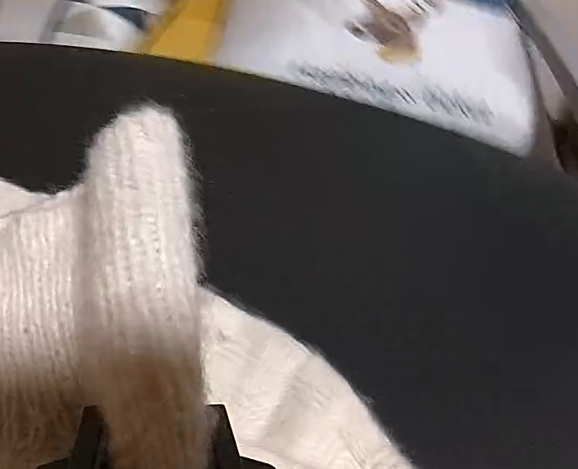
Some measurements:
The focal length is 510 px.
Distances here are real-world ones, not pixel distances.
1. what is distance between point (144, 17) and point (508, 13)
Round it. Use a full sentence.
From point (144, 17) to point (508, 13) it is 59 cm.
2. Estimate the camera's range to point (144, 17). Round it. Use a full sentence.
The scene depth at point (144, 17) is 74 cm.
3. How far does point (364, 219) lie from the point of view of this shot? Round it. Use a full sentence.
Point (364, 219) lies at roughly 29 cm from the camera.
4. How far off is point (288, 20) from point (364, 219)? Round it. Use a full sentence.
As the crow flies, point (364, 219) to point (288, 20) is 49 cm.
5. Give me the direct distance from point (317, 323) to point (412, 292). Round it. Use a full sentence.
A straight line from point (317, 323) to point (412, 292) would be 6 cm long.
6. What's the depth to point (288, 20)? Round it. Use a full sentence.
Along the camera's viewing axis, point (288, 20) is 68 cm out.
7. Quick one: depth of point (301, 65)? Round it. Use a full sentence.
The distance from the camera to point (301, 65) is 67 cm.
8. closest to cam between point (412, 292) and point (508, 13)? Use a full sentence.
In this photo, of point (412, 292) and point (508, 13), the one closer to the camera is point (412, 292).
